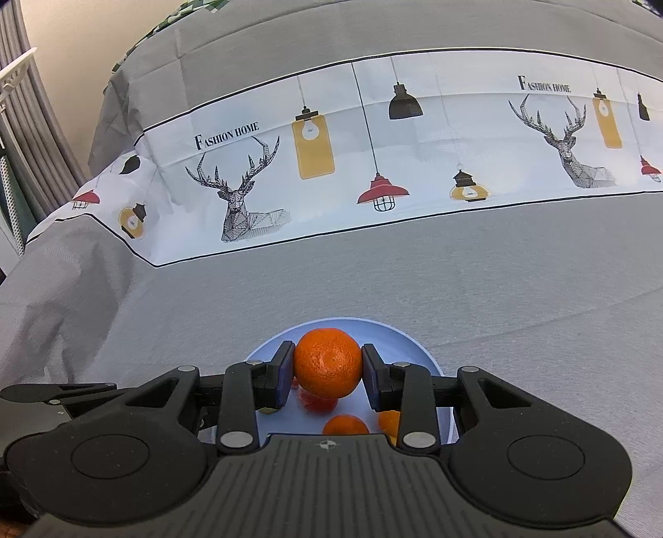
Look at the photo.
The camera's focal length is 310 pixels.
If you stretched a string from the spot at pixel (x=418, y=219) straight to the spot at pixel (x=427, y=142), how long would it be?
0.149 m or so.
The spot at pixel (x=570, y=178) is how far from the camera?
It's roughly 0.393 m from the lens.
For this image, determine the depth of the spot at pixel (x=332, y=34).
0.413 m.
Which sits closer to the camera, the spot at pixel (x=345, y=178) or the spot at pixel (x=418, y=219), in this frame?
the spot at pixel (x=418, y=219)
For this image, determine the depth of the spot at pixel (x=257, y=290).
0.391 m, roughly.
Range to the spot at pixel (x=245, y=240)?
Close to 0.482 m.
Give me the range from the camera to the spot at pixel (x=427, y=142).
The depth is 0.457 m.
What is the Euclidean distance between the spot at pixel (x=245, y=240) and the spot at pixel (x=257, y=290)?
They're about 0.125 m apart.
